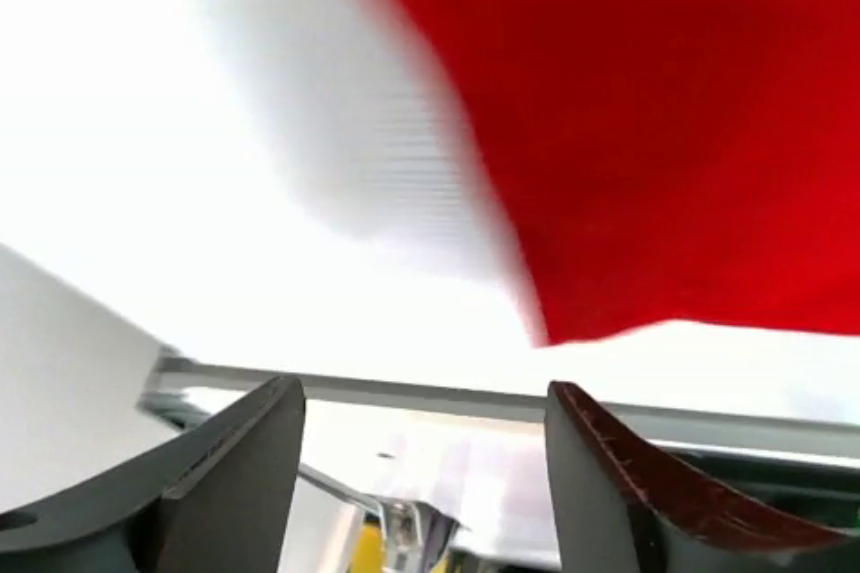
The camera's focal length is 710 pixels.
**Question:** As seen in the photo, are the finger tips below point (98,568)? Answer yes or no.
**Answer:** no

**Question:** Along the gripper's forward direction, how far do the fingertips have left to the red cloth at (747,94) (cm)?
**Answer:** roughly 1.0 centimeters

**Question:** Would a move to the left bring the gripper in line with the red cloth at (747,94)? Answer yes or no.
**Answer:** no

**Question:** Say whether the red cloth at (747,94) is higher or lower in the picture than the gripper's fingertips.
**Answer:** higher

